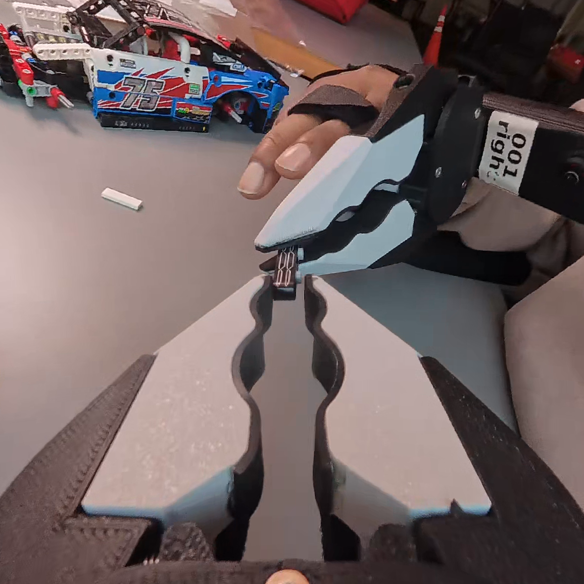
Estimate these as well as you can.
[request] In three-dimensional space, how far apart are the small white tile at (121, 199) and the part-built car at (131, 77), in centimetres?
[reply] 12.6
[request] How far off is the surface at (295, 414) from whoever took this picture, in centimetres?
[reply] 20.0
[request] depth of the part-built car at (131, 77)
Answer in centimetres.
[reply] 33.4
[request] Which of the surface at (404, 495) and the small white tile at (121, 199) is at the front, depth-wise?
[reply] surface at (404, 495)
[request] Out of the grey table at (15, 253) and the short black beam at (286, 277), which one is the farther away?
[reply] grey table
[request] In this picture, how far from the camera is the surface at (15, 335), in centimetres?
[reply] 17.9
